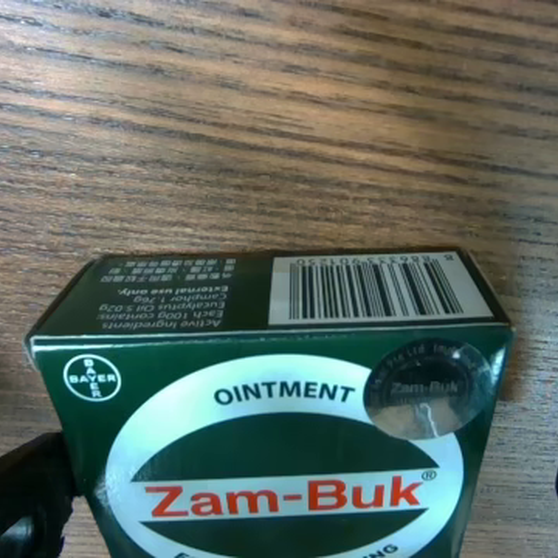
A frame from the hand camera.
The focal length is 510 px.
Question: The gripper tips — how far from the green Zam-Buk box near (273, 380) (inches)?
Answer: Roughly 1.3 in

